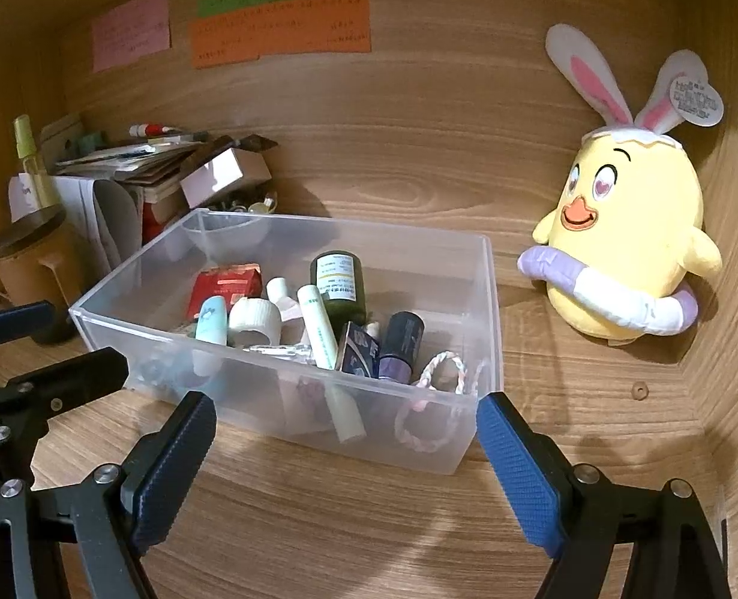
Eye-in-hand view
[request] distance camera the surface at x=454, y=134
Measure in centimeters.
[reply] 33.5 centimeters
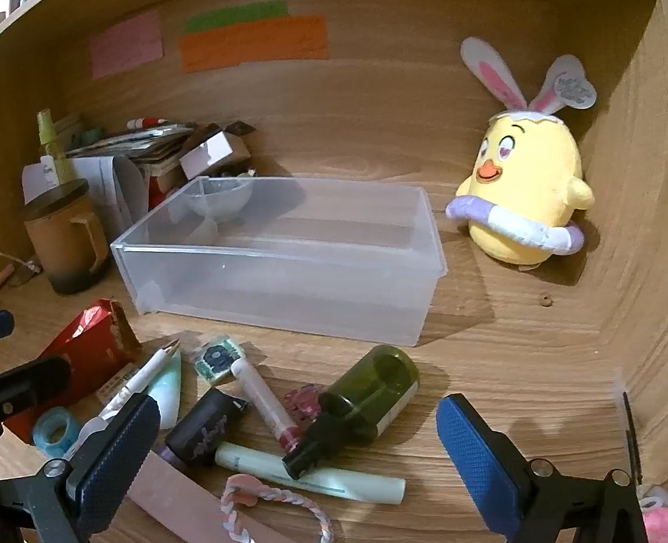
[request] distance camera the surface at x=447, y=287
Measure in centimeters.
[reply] 31.5 centimeters
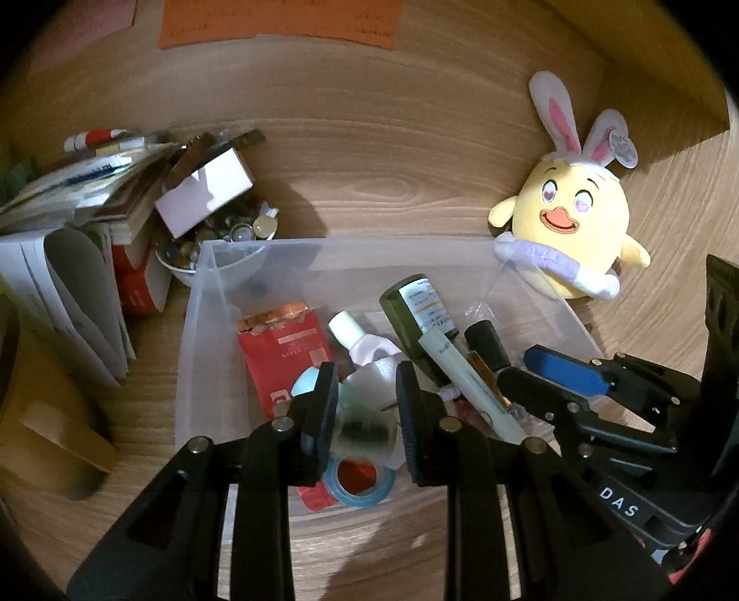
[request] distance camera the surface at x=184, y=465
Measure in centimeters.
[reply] 5.4 centimeters
